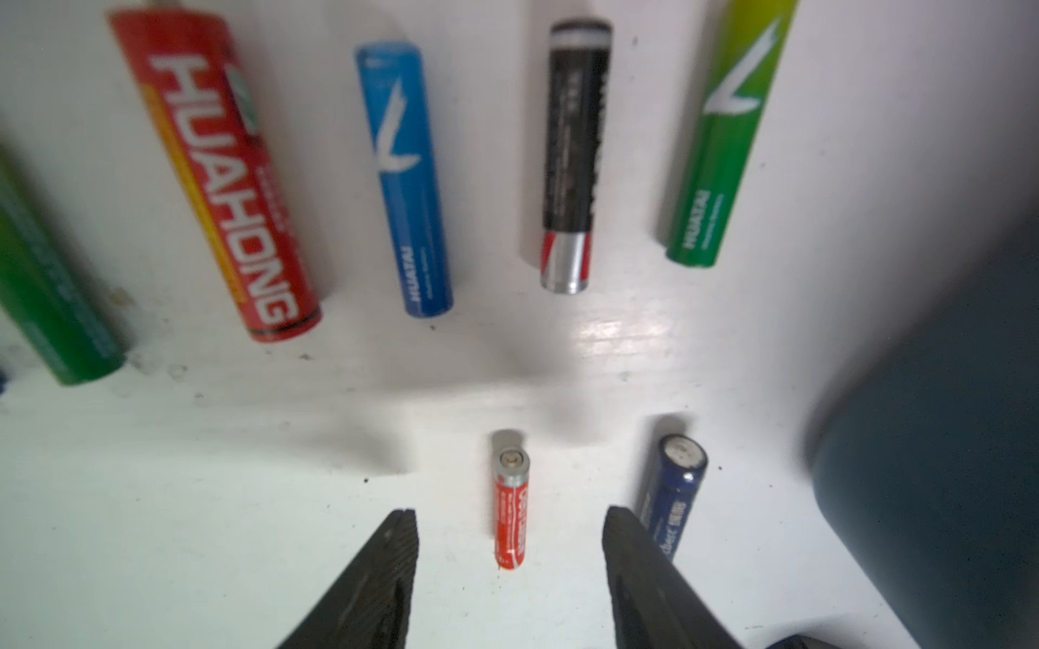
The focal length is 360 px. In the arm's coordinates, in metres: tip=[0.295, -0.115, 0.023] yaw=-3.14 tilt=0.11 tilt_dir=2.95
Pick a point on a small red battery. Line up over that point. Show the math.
Small red battery: pixel (510, 493)
Going straight down, the gripper lands at: (512, 494)
Offset right in the image ≈ 0.000 m
Offset up in the image ≈ 0.001 m
Image right, in the arm's axes = (cos(yaw), sin(yaw)) = (cos(-3.14), sin(-3.14)) = (-1.000, -0.002)
Image up, in the arm's axes = (-sin(yaw), cos(yaw)) = (0.002, -1.000)
Move = offset right × image right + offset up × image up = 0.000 × (-1.000, -0.002) + 0.001 × (0.002, -1.000) = (0.000, -0.001) m
New position = tip + move = (0.295, -0.115) + (0.000, -0.001) = (0.295, -0.116) m
Distance to move = √(0.000² + (-0.001)²) = 0.001 m
Lined up to begin with (within 0.02 m)? 0.001 < 0.02, so yes
